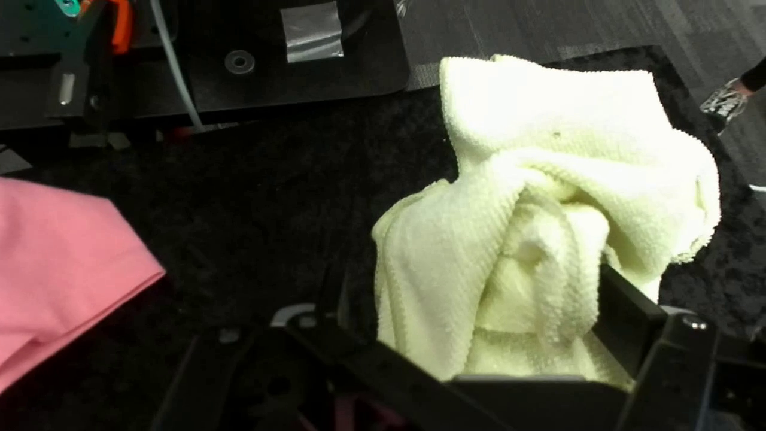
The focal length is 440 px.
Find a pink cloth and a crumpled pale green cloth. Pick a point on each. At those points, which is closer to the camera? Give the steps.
Pink cloth: pixel (66, 258), depth ≈ 18.2 cm
Crumpled pale green cloth: pixel (437, 270), depth ≈ 15.6 cm
Compare the depths: 15.6 < 18.2
Closer to the camera: crumpled pale green cloth
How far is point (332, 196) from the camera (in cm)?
22.3
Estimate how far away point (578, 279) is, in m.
0.12
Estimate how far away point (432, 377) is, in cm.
8.7
